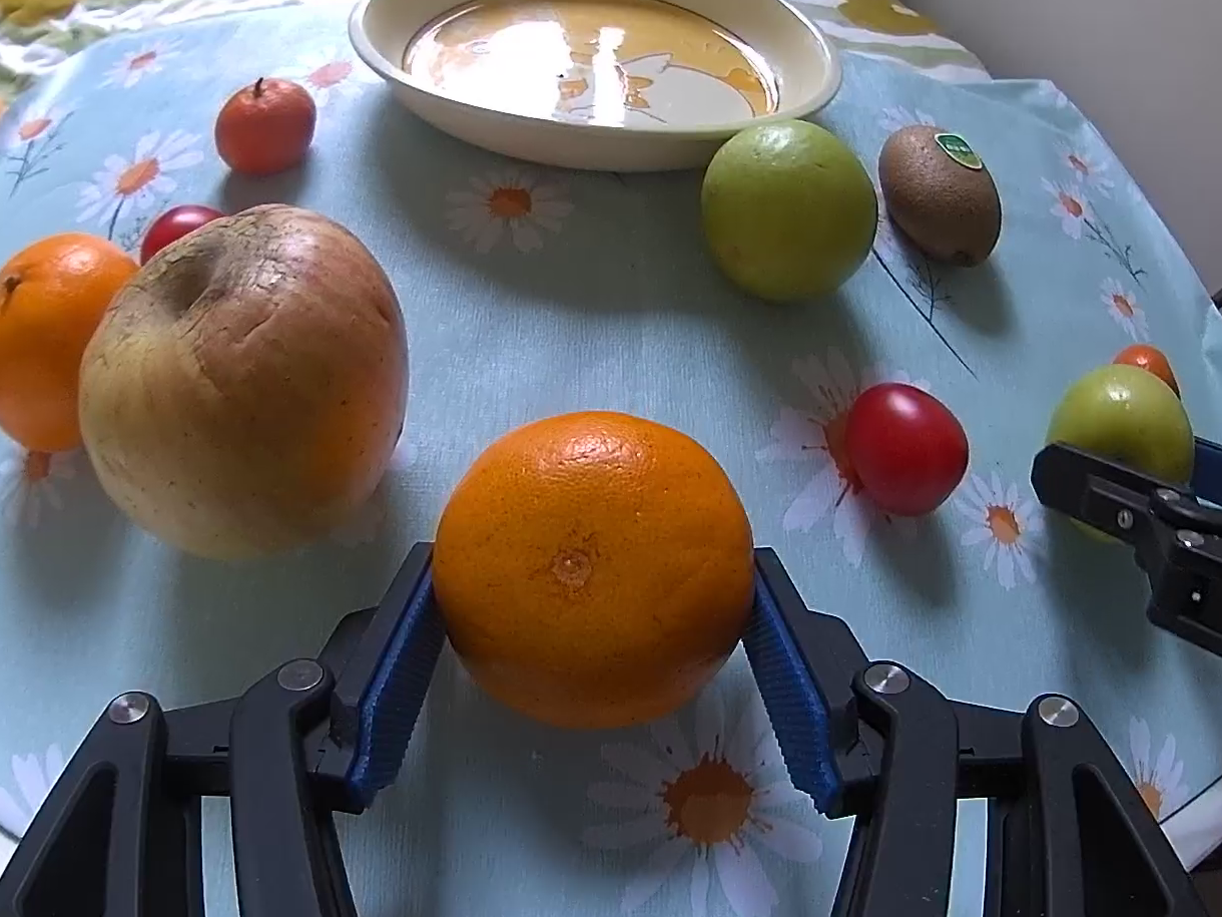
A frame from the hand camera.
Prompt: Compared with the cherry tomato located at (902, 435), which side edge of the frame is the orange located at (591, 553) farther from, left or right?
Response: right

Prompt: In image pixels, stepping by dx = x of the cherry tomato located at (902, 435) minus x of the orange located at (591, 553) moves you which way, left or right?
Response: right

